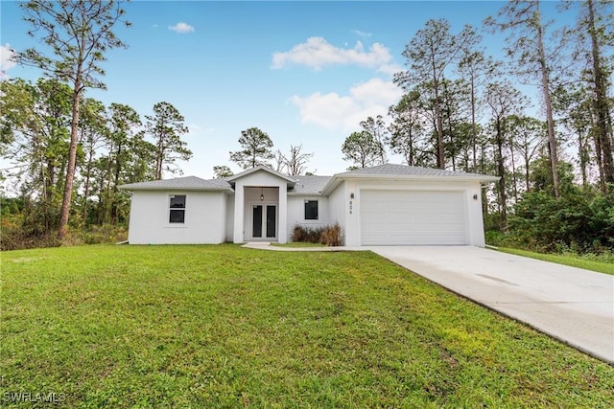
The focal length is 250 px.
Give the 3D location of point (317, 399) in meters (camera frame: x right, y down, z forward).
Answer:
(0.08, 1.60, 2.07)

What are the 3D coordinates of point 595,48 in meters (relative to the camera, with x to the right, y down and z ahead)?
(14.00, -7.60, 12.30)

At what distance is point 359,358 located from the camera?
8.51 feet

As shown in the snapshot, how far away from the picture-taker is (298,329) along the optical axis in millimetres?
3168

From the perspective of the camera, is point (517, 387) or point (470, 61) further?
point (470, 61)

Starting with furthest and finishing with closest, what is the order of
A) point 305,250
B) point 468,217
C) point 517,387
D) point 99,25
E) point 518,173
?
point 518,173 > point 99,25 > point 468,217 > point 305,250 > point 517,387

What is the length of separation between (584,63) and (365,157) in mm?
15581

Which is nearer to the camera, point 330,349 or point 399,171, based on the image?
point 330,349

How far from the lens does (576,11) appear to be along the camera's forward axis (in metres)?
12.1

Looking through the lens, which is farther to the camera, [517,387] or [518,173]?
[518,173]

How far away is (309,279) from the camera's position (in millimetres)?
5098

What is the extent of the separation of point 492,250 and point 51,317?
11.8 meters

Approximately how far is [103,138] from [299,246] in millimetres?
21642

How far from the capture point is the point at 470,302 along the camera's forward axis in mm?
3922

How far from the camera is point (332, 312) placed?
3.61 m

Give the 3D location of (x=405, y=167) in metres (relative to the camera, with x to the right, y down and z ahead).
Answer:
(4.86, -1.85, 12.51)

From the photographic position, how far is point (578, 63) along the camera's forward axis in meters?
12.7

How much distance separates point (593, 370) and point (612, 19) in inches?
703

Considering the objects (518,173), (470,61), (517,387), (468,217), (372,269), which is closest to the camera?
(517,387)

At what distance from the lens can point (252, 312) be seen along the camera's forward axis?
363cm

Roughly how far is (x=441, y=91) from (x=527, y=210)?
11906mm

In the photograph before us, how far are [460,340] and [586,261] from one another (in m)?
7.75

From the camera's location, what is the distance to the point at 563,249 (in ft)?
33.1
